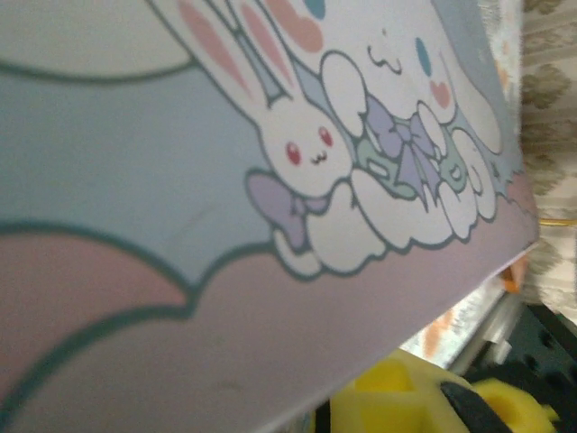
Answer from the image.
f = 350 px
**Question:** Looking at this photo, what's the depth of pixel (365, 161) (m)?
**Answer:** roughly 0.074 metres

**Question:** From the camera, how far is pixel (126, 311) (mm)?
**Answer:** roughly 42 millimetres

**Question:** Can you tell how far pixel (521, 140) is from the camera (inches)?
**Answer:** roughly 23.2 inches

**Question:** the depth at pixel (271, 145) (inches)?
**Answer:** roughly 2.3 inches

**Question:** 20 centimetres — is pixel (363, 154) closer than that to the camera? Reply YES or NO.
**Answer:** YES

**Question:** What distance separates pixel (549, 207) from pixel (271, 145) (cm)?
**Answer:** roughly 67.7 centimetres

